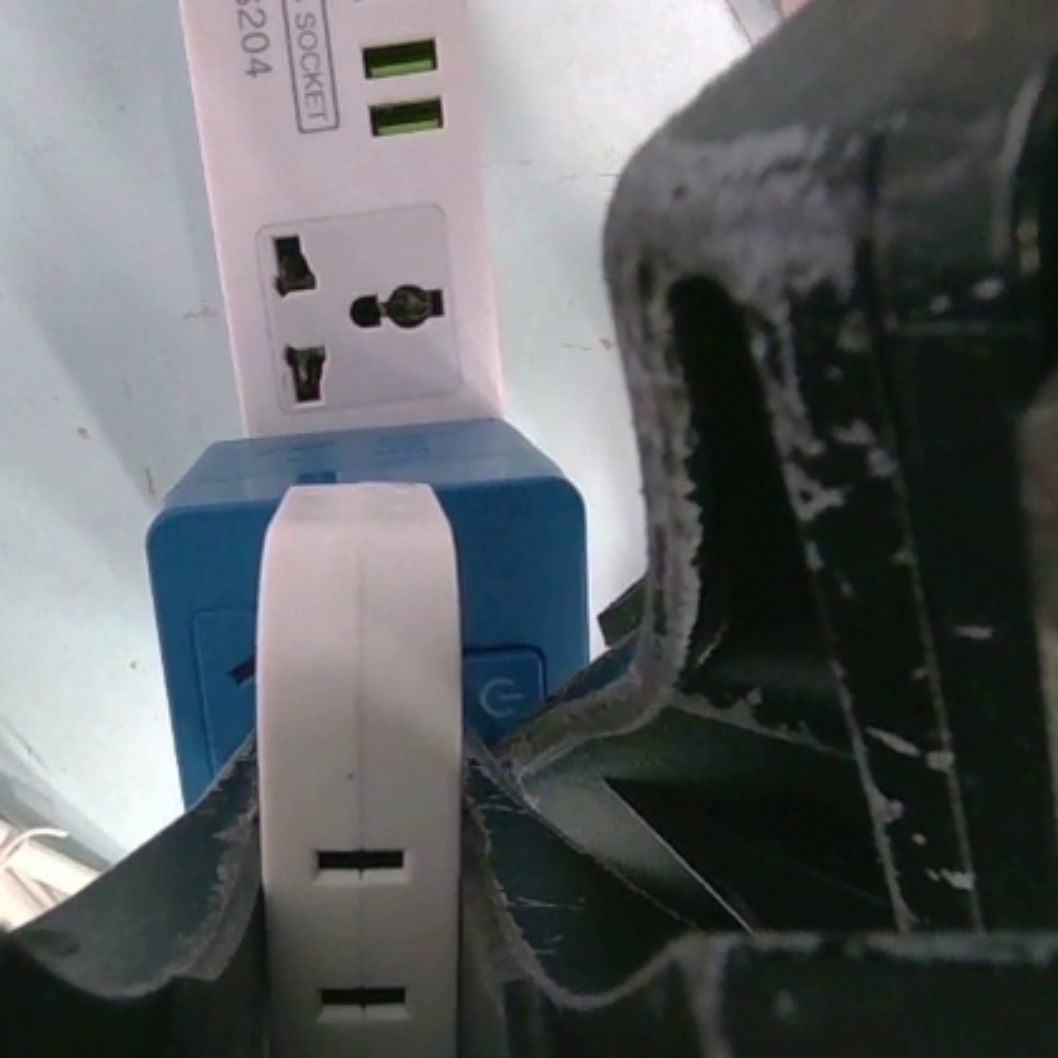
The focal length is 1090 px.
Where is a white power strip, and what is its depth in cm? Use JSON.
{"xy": [338, 114], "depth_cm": 18.7}
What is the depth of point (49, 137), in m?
0.218
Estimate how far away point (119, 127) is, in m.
0.217
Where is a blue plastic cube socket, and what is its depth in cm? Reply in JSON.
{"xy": [510, 502], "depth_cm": 14.3}
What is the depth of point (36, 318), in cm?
22.7
